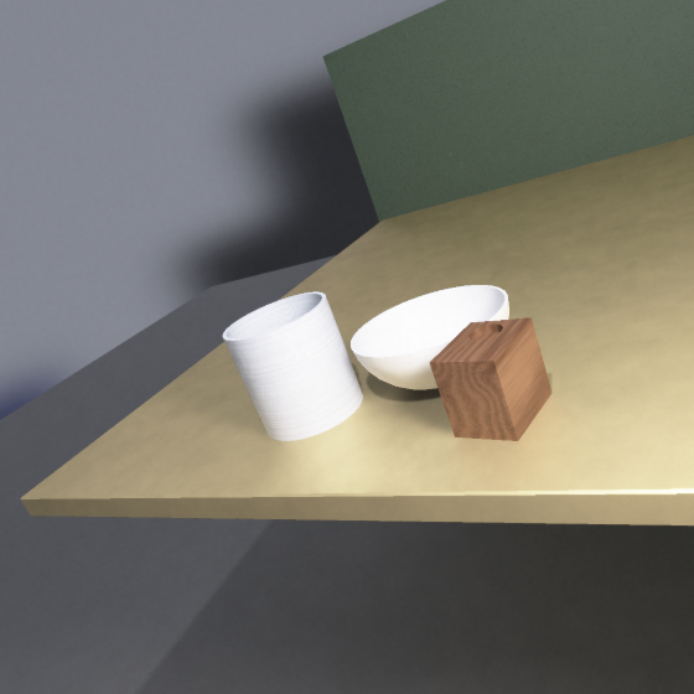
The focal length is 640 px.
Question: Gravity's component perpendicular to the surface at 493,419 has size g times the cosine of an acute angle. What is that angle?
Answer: 90°

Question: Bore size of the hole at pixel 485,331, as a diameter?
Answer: 31 mm

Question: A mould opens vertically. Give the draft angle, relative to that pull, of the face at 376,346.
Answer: 26°

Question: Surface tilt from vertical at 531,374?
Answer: 0°

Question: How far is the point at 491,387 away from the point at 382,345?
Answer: 244 mm

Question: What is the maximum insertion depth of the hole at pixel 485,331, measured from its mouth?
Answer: 8 mm

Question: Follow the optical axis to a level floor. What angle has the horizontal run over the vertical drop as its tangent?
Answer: 71°

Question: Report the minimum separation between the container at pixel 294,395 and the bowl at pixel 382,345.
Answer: 8 mm

